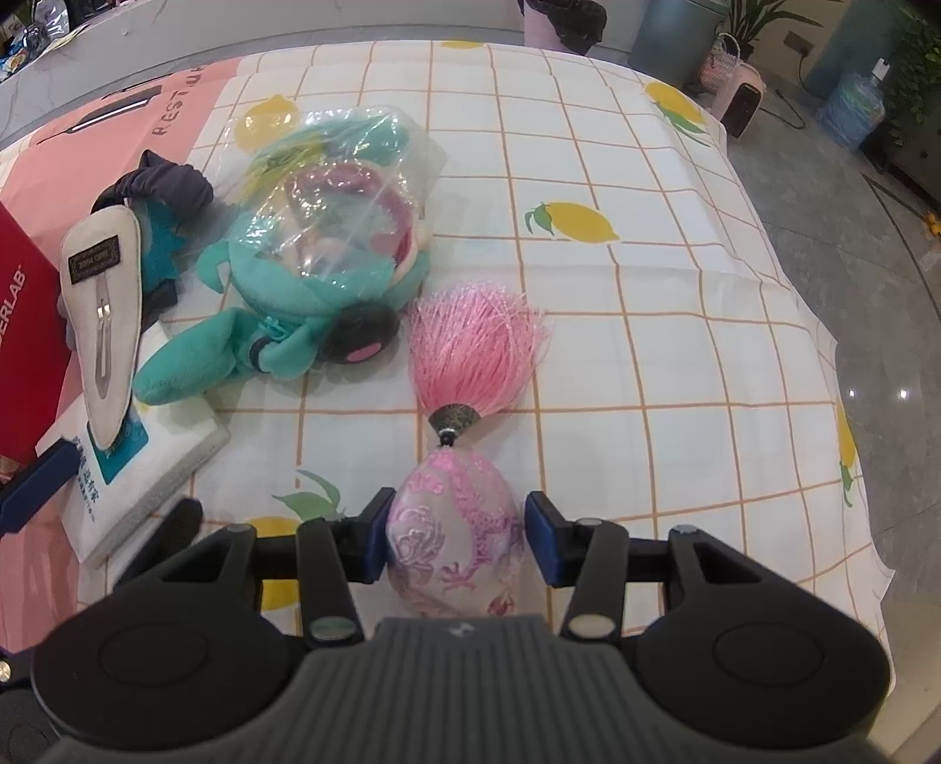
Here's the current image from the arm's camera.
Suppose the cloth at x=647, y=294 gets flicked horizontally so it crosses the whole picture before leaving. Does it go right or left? Left
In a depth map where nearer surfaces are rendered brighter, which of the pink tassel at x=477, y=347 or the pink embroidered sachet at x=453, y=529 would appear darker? The pink tassel
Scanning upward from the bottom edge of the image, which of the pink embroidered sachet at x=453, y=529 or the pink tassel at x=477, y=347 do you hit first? The pink embroidered sachet
